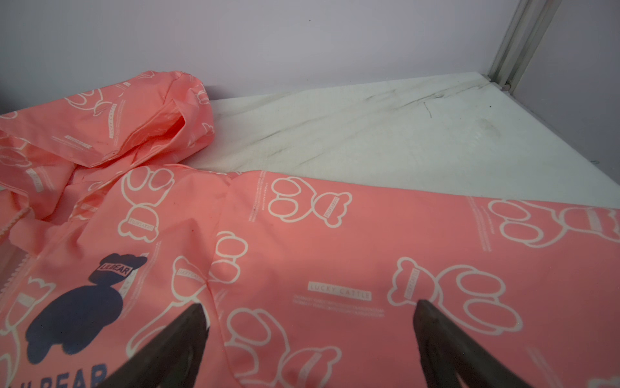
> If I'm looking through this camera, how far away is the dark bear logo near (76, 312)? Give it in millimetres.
129
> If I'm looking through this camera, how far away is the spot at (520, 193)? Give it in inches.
7.4
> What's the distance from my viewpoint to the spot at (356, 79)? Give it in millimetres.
379
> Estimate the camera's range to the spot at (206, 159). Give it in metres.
0.267
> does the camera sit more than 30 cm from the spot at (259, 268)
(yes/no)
No
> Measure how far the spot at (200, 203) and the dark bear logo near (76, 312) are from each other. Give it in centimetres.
9.4
